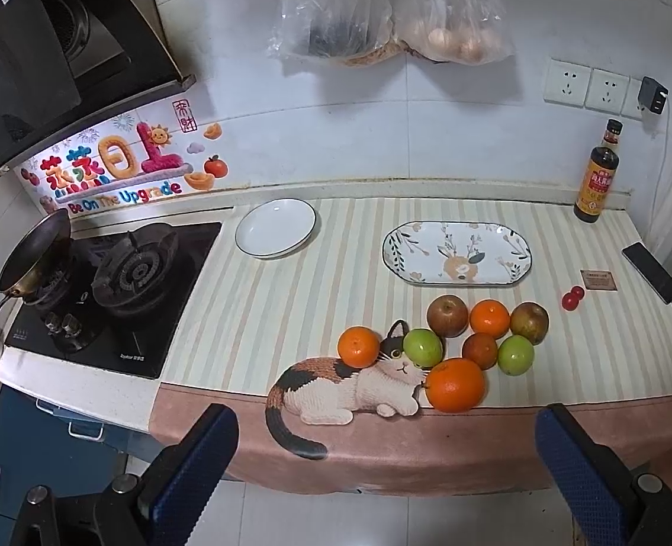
I want to know how far the oval plate at (x=456, y=236) is from the camera.
=> Approx. 682 mm.
Say which is nearer to the lens: the large orange at (x=455, y=384) or the round white plate at (x=276, y=227).
=> The large orange.
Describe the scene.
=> A kitchen counter with a striped cloth holds assorted fruit, two dishes and a bottle, with a gas stove on the left. Plastic bags hang on the tiled wall, and two gripper fingers reach in from the bottom corners.
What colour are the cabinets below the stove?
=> Dark blue
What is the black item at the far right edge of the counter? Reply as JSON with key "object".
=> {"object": "smartphone"}
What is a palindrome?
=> A palindrome is a word or phrase that reads the same forwards and backwards.
What's the camera's distance to the counter at (x=276, y=324)?
=> Approx. 628 mm.
Between the counter at (x=276, y=324) and the oval plate at (x=456, y=236), how far is it?
=> Approx. 380 mm.
